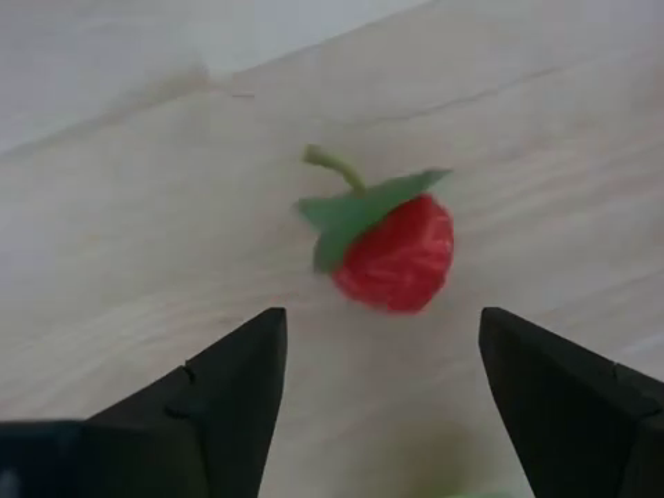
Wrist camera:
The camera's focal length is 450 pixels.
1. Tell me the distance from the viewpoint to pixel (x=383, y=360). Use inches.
Around 5.2 in
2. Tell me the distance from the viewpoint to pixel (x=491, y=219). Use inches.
Around 4.9 in
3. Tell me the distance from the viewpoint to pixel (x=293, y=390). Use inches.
Around 5.2 in
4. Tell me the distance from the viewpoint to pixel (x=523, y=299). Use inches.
Around 5.1 in
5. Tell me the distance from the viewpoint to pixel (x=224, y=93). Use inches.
Around 4.7 in
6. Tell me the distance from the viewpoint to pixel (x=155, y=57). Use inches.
Around 4.6 in
